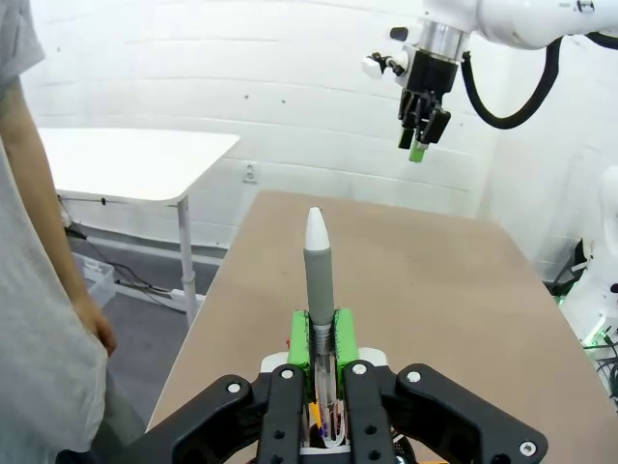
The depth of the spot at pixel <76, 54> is 1478 mm.
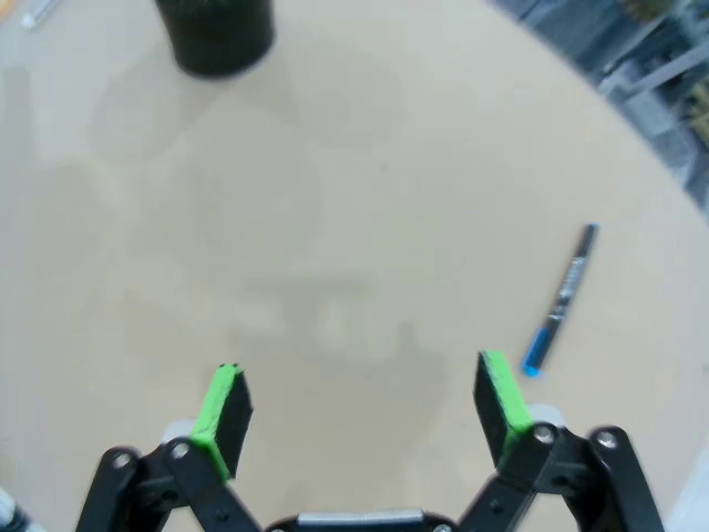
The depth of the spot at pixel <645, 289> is 300 mm.
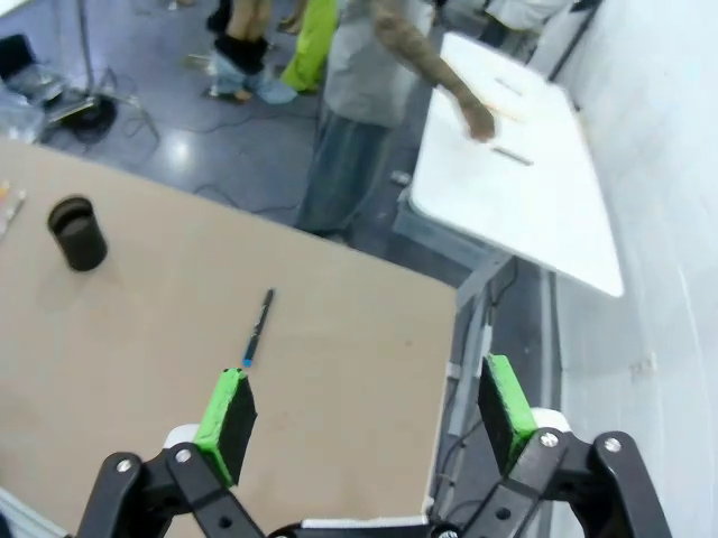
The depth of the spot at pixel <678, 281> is 1155 mm.
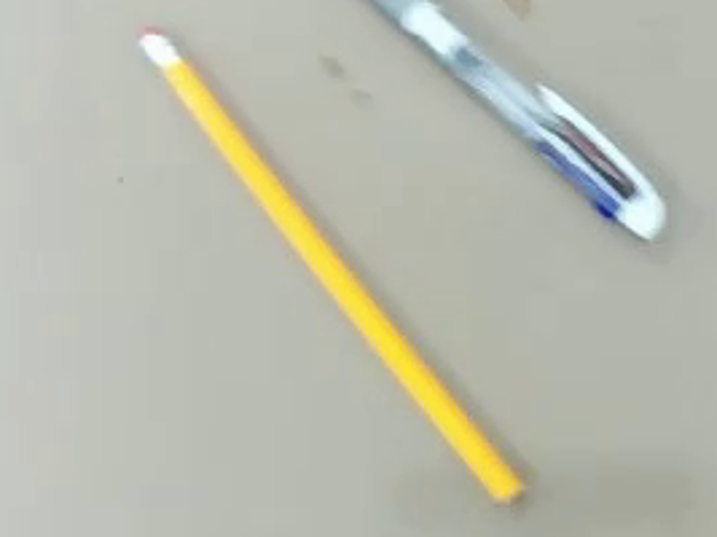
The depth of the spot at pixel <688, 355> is 241 mm.
